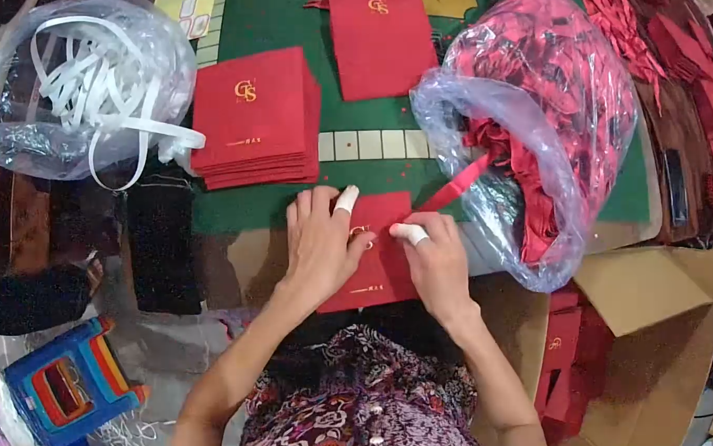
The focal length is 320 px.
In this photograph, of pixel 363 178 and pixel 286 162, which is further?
pixel 363 178

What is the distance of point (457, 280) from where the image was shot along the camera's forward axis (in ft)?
1.16

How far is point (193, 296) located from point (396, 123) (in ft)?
1.23

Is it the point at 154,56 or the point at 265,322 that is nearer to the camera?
the point at 154,56

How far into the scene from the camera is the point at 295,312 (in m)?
0.34

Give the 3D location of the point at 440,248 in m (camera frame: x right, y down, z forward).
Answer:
(0.095, 0.027, 0.356)

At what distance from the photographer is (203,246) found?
412mm

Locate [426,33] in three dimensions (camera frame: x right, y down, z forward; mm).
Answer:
(103, -275, 401)

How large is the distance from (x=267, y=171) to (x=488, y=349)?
1.107 ft

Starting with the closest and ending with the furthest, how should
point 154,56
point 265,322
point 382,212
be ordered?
1. point 154,56
2. point 265,322
3. point 382,212

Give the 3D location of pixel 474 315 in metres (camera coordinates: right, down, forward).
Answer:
(0.141, 0.107, 0.354)

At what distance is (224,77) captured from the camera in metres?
0.35

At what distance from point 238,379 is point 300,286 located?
0.426 feet

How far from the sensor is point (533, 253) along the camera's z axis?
1.295 feet

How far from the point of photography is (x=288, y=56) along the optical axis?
1.147ft

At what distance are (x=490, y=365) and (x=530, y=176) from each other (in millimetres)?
253

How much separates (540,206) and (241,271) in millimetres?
413

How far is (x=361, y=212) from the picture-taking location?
1.363 ft

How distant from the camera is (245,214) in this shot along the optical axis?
1.349ft

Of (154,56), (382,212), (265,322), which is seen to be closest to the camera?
(154,56)

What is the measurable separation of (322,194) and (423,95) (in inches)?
7.30

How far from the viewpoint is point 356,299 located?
1.369 ft
